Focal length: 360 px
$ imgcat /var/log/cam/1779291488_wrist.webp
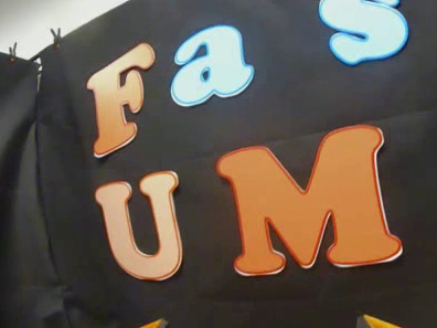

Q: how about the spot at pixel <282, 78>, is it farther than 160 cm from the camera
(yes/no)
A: No
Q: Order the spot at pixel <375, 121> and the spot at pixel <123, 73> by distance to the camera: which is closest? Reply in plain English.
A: The spot at pixel <375, 121> is nearer the lens.
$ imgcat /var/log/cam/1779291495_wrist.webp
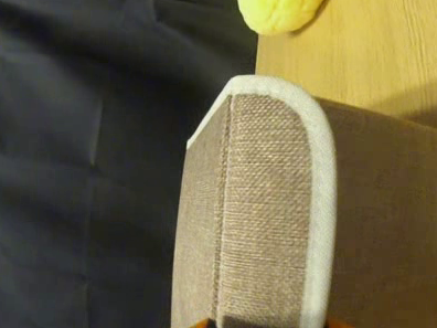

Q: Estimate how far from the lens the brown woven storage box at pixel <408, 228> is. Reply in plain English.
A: 17.0 cm from the camera.
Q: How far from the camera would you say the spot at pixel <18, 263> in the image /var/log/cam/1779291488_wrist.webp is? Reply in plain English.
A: The spot at pixel <18, 263> in the image /var/log/cam/1779291488_wrist.webp sits about 100.6 cm away.
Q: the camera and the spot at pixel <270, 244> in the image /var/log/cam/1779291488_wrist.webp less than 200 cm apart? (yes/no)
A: Yes
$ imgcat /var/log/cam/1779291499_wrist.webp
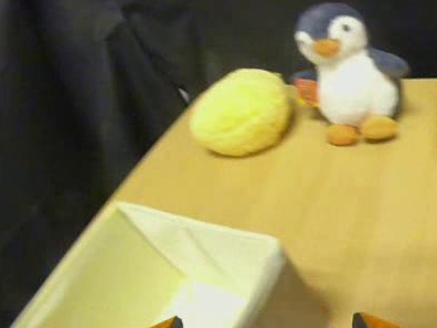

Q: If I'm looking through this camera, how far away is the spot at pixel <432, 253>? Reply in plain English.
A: The spot at pixel <432, 253> sits about 31.0 cm away.
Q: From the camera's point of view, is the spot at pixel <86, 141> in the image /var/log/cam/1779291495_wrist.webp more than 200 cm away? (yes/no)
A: No
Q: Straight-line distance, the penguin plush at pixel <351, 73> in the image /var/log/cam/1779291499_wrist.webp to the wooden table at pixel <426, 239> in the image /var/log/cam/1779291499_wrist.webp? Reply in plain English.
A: I get 27.8 cm.
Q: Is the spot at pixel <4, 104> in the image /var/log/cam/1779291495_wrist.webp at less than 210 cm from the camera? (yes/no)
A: Yes
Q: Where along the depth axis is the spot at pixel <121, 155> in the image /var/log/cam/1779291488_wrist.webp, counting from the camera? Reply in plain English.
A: It's roughly 105.1 cm from the lens.
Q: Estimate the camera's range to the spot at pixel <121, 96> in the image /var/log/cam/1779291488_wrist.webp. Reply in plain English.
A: Close to 108.6 cm.
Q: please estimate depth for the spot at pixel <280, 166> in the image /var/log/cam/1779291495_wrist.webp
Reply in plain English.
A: Looks like 13.6 cm.
